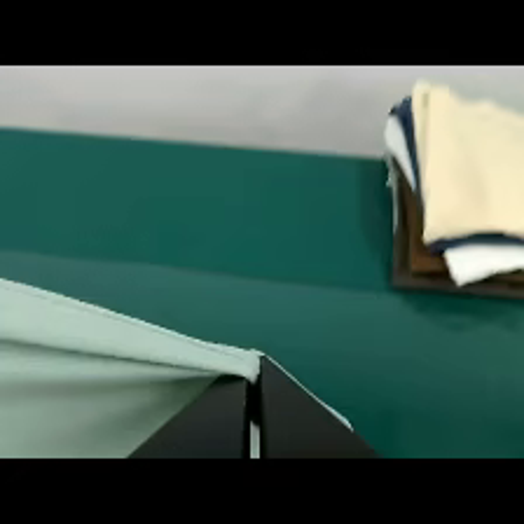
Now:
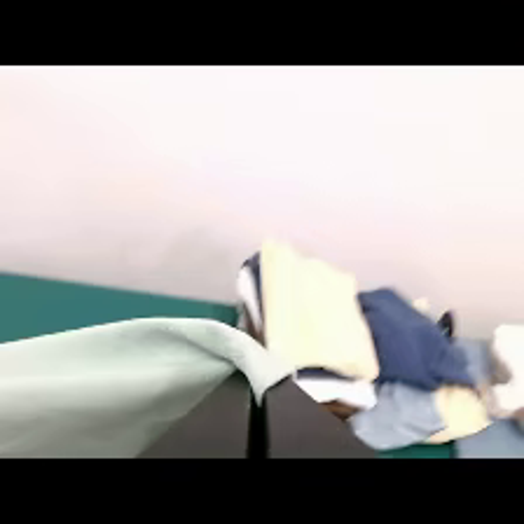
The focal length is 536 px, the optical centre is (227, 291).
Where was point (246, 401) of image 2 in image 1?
on the gripper
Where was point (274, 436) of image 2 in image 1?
on the gripper
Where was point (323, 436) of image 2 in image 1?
on the gripper
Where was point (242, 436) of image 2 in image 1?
on the gripper
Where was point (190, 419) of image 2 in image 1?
on the gripper
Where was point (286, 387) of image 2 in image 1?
on the gripper
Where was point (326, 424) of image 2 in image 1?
on the gripper
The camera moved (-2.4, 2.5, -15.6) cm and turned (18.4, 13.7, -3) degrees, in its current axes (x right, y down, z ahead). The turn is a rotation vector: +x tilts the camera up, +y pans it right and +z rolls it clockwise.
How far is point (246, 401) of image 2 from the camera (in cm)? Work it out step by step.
Same point in image 1: it moves with the camera, so can't triangulate
Depth by eye ≈ 13.2 cm
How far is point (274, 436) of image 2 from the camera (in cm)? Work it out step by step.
Same point in image 1: it moves with the camera, so can't triangulate
Depth by eye ≈ 11.5 cm
